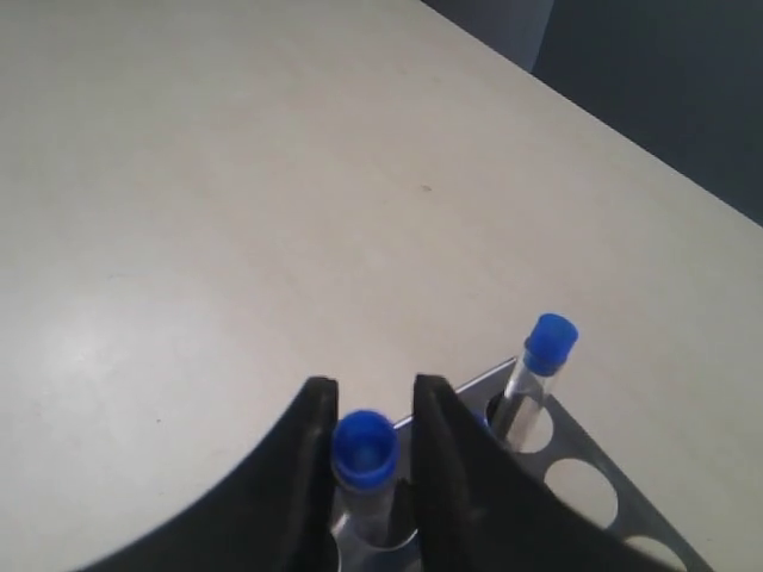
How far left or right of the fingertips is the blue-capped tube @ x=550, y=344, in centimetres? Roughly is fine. right 5
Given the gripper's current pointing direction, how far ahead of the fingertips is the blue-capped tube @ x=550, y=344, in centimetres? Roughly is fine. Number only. 4
